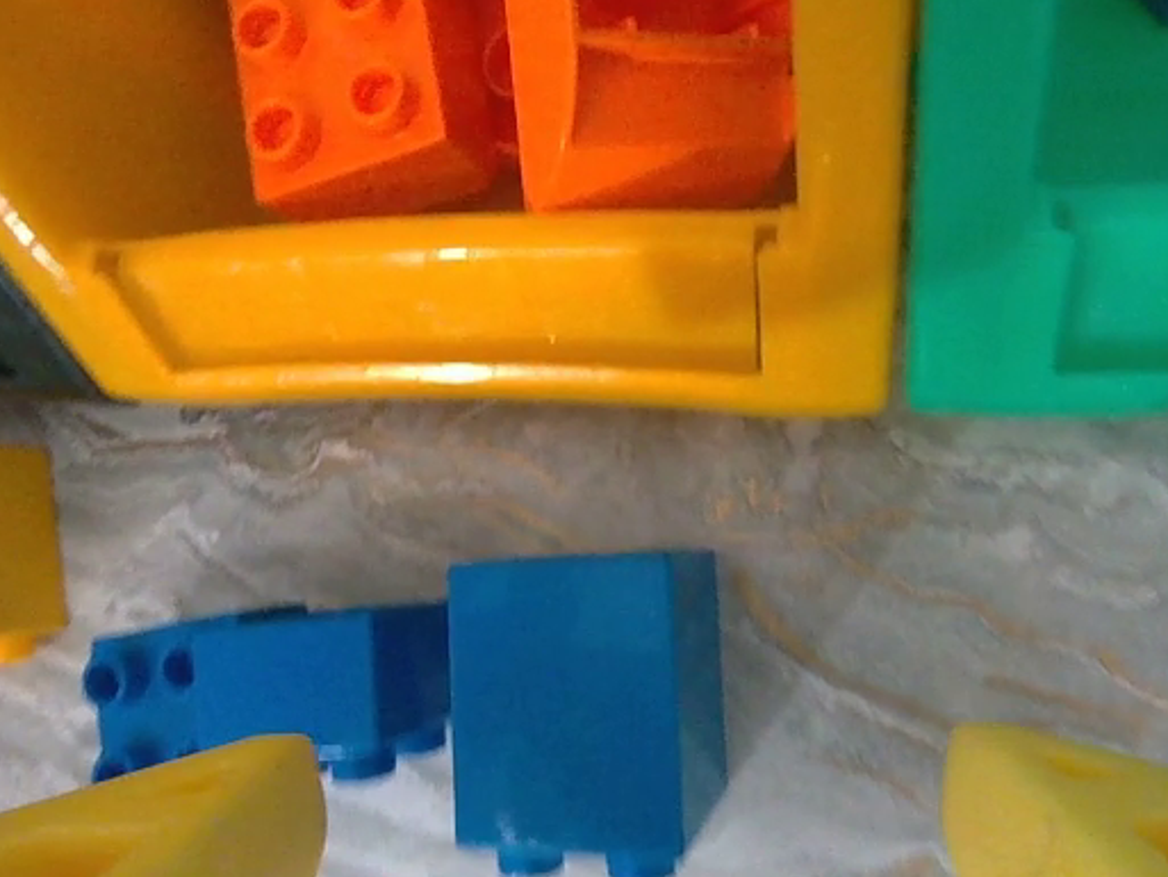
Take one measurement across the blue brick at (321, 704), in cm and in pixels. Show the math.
True span: about 2.2 cm
Endpoints: (316, 614), (326, 766)
Apparent span = sqrt((326 - 316)^2 + (766 - 614)^2) = 152 px
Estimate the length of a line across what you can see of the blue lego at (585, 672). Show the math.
True span: about 3.8 cm
Endpoints: (581, 557), (593, 853)
Apparent span = sqrt((593 - 581)^2 + (853 - 557)^2) = 296 px
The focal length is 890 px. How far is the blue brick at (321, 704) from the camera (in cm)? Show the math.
Depth = focal length * true span / apparent span = 890 * 2.2 / 152 = 12.9 cm
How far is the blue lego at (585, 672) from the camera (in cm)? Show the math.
Depth = focal length * true span / apparent span = 890 * 3.8 / 296 = 11.4 cm
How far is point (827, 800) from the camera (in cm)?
13.6
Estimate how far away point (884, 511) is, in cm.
13.7
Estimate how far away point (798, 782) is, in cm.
13.7
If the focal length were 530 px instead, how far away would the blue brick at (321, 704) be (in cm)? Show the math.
Depth = focal length * true span / apparent span = 530 * 2.2 / 152 = 7.7 cm
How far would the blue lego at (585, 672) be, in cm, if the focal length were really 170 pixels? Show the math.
Depth = focal length * true span / apparent span = 170 * 3.8 / 296 = 2.2 cm
